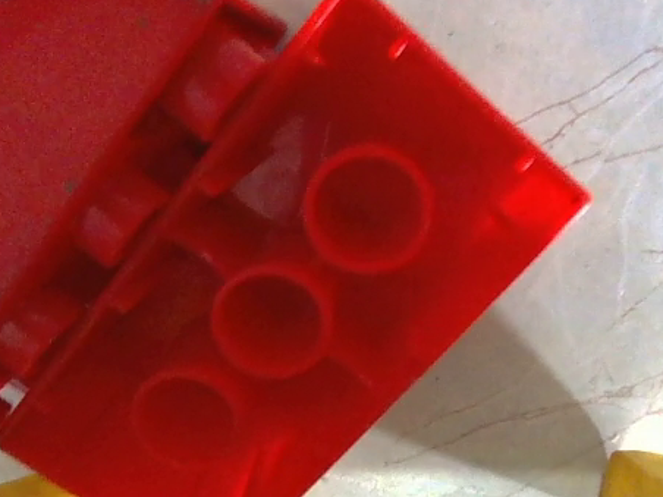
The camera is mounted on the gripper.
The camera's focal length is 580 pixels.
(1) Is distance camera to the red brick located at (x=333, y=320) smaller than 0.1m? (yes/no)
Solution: yes
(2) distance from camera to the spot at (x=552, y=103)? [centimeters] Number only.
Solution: 7.4
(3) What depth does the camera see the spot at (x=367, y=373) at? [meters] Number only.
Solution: 0.063
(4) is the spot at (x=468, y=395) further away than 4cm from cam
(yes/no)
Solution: yes
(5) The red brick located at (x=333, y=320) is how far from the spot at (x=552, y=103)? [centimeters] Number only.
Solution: 4.1
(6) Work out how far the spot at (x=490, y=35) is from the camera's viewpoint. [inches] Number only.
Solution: 2.8
